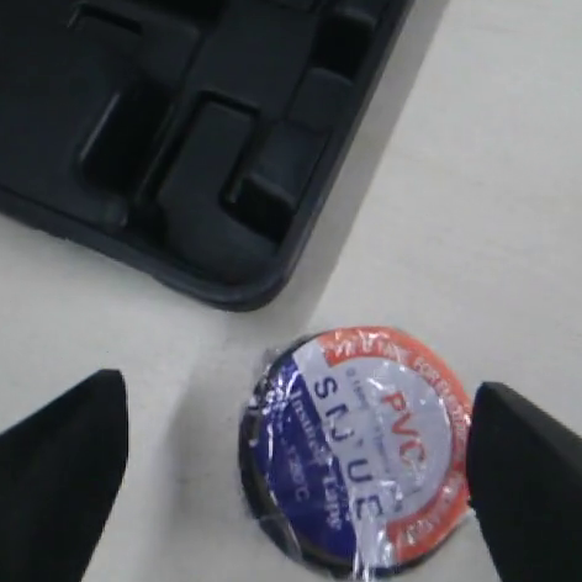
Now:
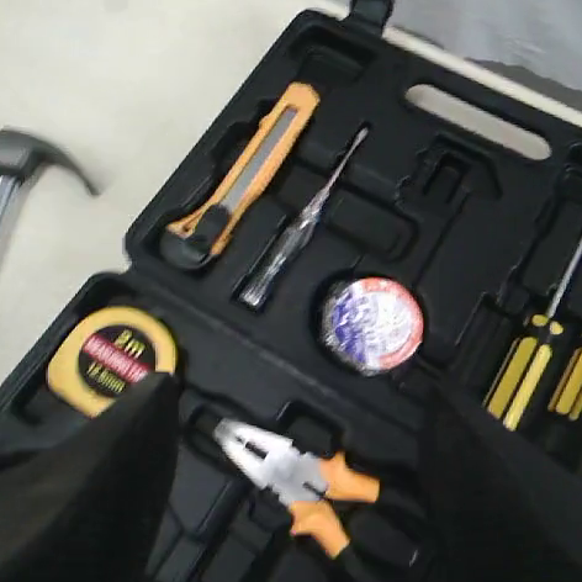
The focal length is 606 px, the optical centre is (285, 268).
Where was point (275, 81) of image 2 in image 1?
out of view
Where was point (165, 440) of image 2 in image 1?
on the gripper
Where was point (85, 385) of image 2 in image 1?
out of view
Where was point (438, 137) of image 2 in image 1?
out of view
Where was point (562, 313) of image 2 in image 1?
out of view
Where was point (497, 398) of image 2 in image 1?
out of view
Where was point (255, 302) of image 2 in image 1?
out of view
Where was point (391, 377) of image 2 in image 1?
out of view
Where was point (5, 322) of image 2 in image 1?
out of view
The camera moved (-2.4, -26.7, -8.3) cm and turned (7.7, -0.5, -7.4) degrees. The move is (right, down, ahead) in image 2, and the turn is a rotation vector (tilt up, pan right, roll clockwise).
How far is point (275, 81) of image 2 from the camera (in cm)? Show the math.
Match in image 1: out of view, so can't triangulate
Depth ≈ 37.0 cm
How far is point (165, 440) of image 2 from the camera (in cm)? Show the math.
Match in image 1: it moves with the camera, so can't triangulate
Depth ≈ 10.8 cm
